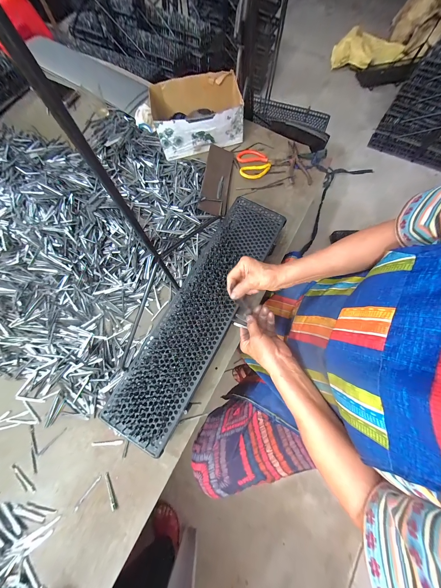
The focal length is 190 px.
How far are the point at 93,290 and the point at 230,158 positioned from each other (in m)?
0.611

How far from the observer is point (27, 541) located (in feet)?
1.230

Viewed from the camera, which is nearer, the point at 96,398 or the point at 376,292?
the point at 376,292

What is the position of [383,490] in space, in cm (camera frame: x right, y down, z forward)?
(20.2, 24.4, 24.1)

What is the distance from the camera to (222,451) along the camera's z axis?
0.390 meters

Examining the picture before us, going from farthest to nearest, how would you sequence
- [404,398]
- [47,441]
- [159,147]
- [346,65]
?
1. [346,65]
2. [159,147]
3. [47,441]
4. [404,398]

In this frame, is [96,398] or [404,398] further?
[96,398]

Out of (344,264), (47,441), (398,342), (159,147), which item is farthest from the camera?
(159,147)

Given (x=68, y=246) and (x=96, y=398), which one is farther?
(x=68, y=246)

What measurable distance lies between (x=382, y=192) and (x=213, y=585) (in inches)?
79.08

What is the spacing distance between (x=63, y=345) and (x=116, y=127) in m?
0.771

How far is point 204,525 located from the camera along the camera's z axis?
0.780 meters

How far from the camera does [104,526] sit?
38.1 centimetres

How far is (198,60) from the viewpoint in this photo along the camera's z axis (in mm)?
1048

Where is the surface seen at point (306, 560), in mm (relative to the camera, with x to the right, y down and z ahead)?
(337, 1048, 762)

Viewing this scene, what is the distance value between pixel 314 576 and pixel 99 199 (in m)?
1.571

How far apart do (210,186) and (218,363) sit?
530 mm

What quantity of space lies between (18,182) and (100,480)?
2.948 feet

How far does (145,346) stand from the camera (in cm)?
42.4

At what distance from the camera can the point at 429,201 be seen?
0.804ft

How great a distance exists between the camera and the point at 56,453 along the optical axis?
1.389ft

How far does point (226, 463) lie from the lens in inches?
14.78

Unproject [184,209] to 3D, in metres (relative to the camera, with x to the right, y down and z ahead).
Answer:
(-0.107, -0.252, 0.576)
